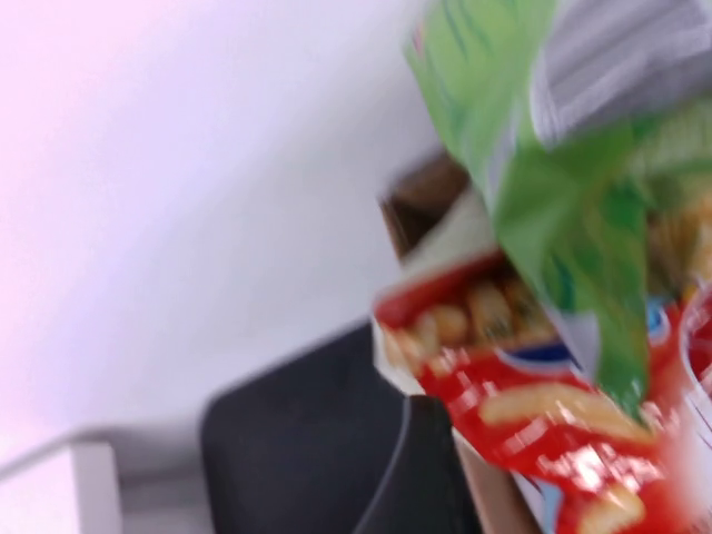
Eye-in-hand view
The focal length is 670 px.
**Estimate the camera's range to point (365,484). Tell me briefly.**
Estimated at 420 millimetres.

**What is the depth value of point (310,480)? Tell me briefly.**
It's about 442 millimetres away.

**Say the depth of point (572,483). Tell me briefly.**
Close to 229 millimetres.

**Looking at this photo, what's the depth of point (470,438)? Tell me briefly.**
Somewhere near 235 millimetres.

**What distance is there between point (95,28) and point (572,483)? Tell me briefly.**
I'd say 264 millimetres.

